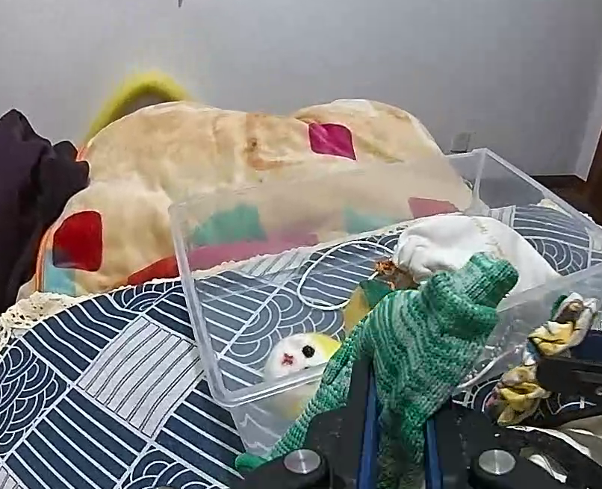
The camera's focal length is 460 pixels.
Q: Relative to the camera, is the blue patterned bedspread at pixel (x=103, y=373) nearer than the patterned cloth at pixel (x=559, y=332)? (Y/N)
A: N
Q: So which is further, the spot at (x=271, y=117) or the green knitted glove at pixel (x=428, y=343)? Use a full sentence.
A: Of the spot at (x=271, y=117) and the green knitted glove at pixel (x=428, y=343), the one sitting further away is the spot at (x=271, y=117).
Q: From the camera, how far is the yellow plush toy at pixel (x=301, y=354)? Use a full sentence.
A: The estimated depth of the yellow plush toy at pixel (x=301, y=354) from the camera is 23.2 centimeters.
Q: Distance from camera to the spot at (x=497, y=248) minus distance to the spot at (x=234, y=394): what is it? Use a full sentence.
A: Relative to the spot at (x=234, y=394), the spot at (x=497, y=248) is further back by 11.0 centimeters.
Q: nearer the camera? the spot at (x=516, y=107) or the spot at (x=258, y=435)
Use a full sentence.
A: Between the spot at (x=516, y=107) and the spot at (x=258, y=435), the lens is nearest to the spot at (x=258, y=435).
Q: From the camera's viewpoint, is the spot at (x=202, y=36) closer in than the spot at (x=230, y=145)? (Y/N)
A: N
